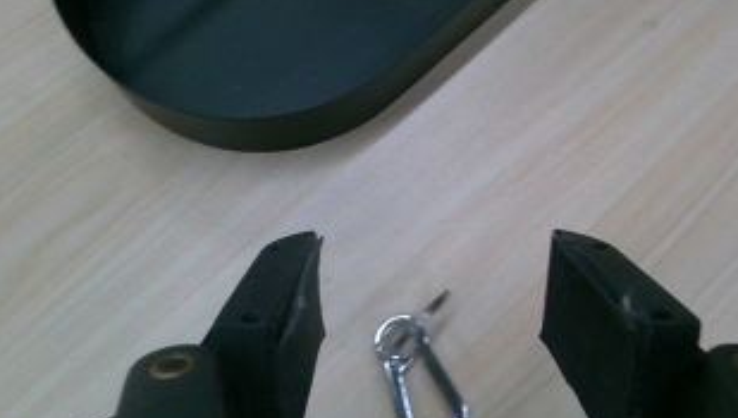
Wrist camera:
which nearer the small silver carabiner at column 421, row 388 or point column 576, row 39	small silver carabiner at column 421, row 388
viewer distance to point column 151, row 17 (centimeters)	21.9
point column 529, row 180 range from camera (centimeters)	19.9
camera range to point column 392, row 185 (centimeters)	19.9
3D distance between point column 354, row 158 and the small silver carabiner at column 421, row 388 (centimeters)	8.9
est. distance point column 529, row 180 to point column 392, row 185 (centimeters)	5.3
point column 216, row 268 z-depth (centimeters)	19.1
